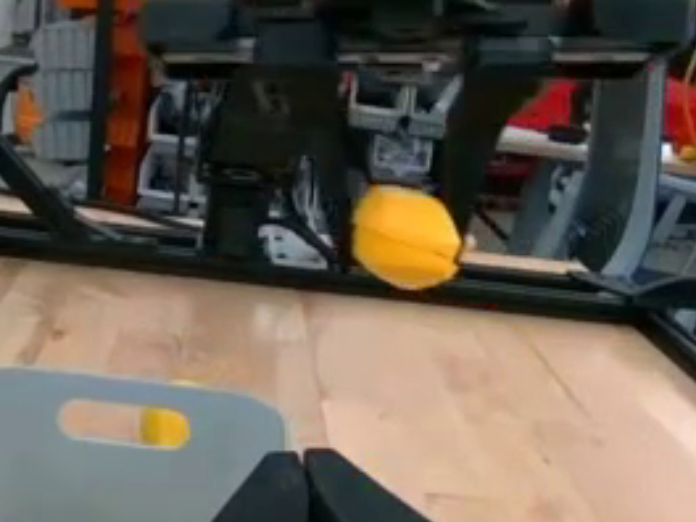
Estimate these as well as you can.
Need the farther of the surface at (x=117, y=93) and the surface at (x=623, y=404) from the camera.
the surface at (x=117, y=93)
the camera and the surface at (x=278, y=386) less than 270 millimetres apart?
no
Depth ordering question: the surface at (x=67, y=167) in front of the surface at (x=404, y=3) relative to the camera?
no
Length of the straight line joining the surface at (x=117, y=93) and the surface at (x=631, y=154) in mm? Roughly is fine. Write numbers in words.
one thousand four hundred twenty-two millimetres
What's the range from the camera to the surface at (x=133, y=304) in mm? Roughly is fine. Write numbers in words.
six hundred seventeen millimetres
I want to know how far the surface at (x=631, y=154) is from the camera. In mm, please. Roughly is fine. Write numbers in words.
one thousand seven hundred eighty-three millimetres
